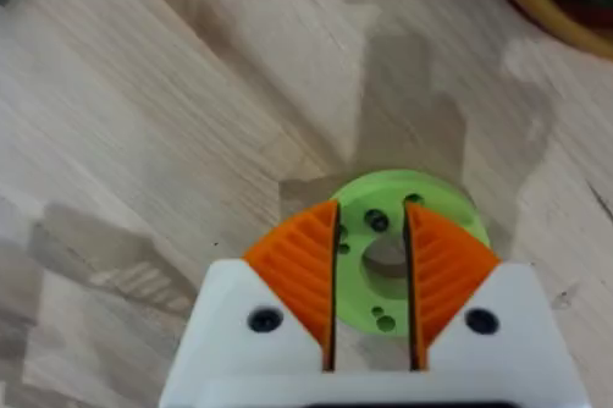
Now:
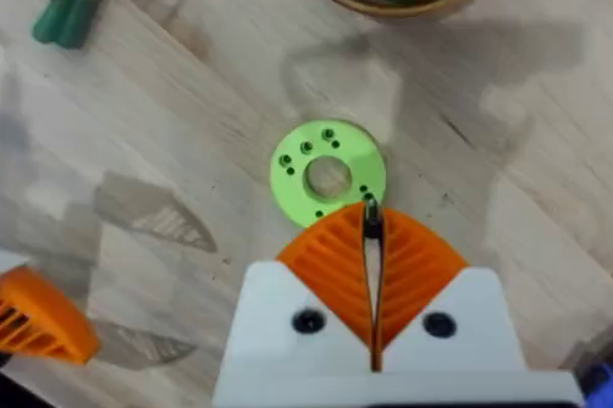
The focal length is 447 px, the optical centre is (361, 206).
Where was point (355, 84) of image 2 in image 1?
[465, 122]
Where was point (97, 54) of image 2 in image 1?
[34, 18]
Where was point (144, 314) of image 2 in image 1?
[105, 389]
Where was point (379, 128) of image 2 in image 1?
[487, 191]
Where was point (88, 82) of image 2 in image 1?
[19, 63]
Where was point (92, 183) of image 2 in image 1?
[27, 216]
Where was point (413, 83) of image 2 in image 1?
[558, 131]
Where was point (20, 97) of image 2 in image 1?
out of view
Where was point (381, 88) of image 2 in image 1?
[505, 133]
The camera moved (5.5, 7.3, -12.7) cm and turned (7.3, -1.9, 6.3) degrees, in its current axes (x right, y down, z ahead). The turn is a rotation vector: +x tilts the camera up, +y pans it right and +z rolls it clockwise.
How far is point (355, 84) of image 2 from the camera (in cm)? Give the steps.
Match in image 1: (465, 122)
Lens distortion: small
Without the rotation = (465, 122) rotated by (-7.3, 1.9, -6.3) degrees = (472, 168)
Shift in x = 472 − 355 = 117 px
Pixels from centre = 472 − 361 = 111 px
Depth = (focal length × move right − pixels from centre × move ahead) ÷ shift = (447 × 5.5 − 111 × (-12.7)) ÷ 117 = (2458.5 − (-1409.7)) ÷ 117 = 3868.2 ÷ 117 = 33.1 cm
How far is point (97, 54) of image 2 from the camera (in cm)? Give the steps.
Match in image 1: (34, 18)
Lens distortion: small
Without the rotation = (34, 18) rotated by (-7.3, 1.9, -6.3) degrees = (54, 119)
Shift in y = 119 − 54 = 65 px
Pixels from centre = 119 − 206 = -87 px
Depth = (focal length × move down − pixels from centre × move ahead) ÷ shift = (447 × 7.3 − (-87) × (-12.7)) ÷ 65 = (3263.1 − 1104.9) ÷ 65 = 2158.2 ÷ 65 = 33.2 cm
